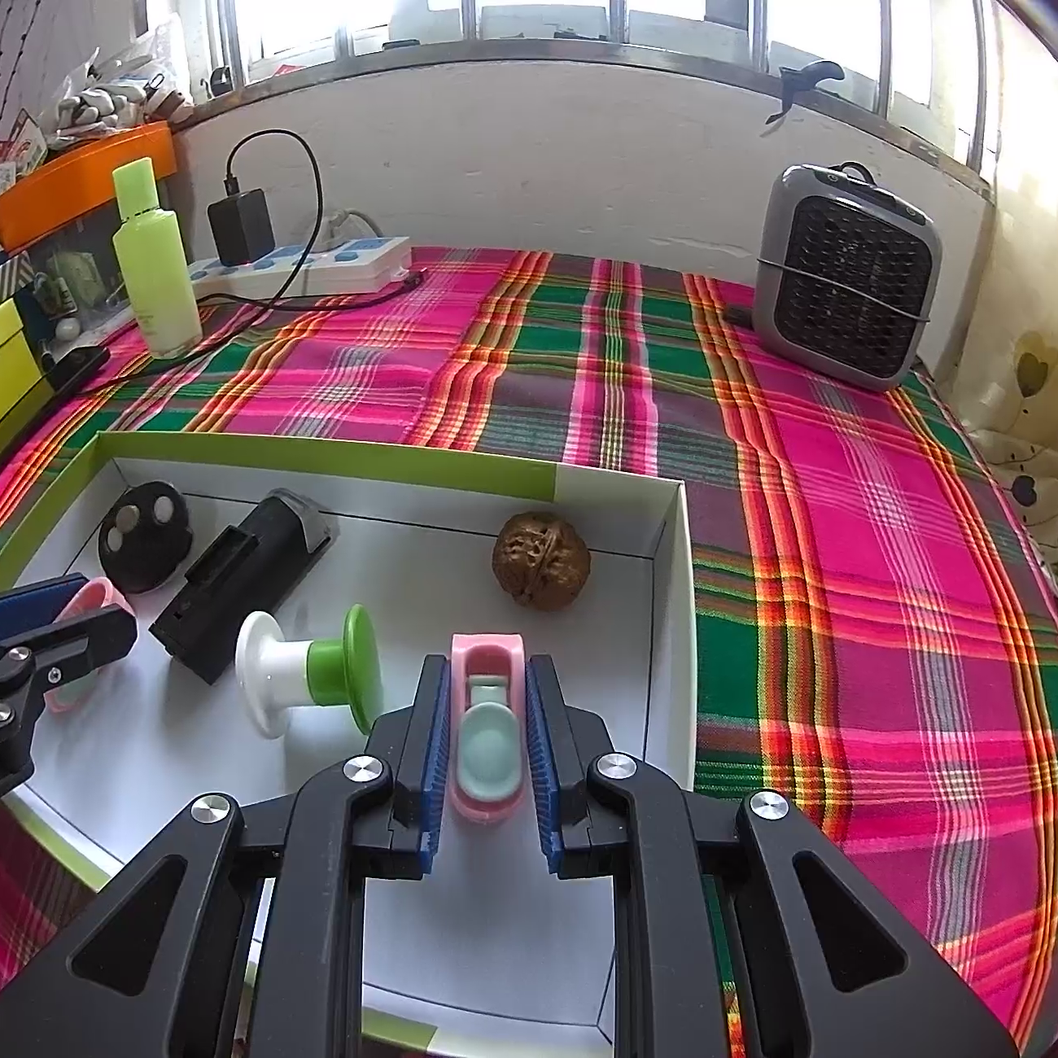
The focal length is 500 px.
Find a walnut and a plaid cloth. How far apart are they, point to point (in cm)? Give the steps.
Walnut: at (542, 556), depth ~ 13.7 cm
Plaid cloth: at (885, 674), depth ~ 12.6 cm
Difference across the image ~ 12.9 cm
Depth difference = 13.7 - 12.6 = 1.1 cm
Distance = sqrt(difference across the image**2 + depth difference**2) = sqrt(12.9**2 + 1.1**2) = 12.9 cm
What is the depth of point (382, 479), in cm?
16.1
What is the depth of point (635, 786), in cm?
7.1
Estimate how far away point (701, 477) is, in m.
0.19
